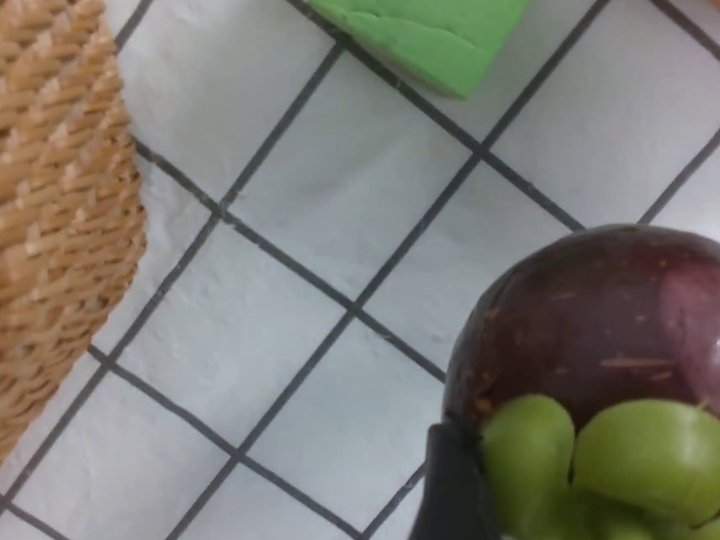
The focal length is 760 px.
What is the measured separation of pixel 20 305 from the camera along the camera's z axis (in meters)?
0.107

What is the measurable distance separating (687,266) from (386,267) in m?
0.083

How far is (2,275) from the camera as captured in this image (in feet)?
0.333

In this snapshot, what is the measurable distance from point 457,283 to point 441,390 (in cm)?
2.7

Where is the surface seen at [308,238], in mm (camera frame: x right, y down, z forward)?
(-12, -7, 180)

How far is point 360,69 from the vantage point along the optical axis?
0.566ft

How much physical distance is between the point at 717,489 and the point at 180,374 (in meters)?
0.129

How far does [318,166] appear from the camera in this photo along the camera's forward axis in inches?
6.97

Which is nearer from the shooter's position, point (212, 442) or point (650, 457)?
point (650, 457)

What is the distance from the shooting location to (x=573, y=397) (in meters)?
0.102

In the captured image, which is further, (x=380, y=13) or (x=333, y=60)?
(x=333, y=60)

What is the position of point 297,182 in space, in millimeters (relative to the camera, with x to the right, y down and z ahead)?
(-15, -20, 178)

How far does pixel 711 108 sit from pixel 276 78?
0.098 m

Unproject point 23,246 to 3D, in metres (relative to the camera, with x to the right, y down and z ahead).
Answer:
(-0.047, -0.003, 0.107)

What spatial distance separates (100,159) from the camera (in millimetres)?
138

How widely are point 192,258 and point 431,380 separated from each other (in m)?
0.065

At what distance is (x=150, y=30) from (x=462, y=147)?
75 mm

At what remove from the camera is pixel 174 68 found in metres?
0.174

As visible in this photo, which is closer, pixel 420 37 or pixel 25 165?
pixel 25 165

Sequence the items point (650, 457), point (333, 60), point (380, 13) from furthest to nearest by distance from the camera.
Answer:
point (333, 60) → point (380, 13) → point (650, 457)

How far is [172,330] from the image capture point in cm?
18.5

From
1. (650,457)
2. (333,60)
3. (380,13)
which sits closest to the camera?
(650,457)

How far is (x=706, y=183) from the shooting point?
0.176m
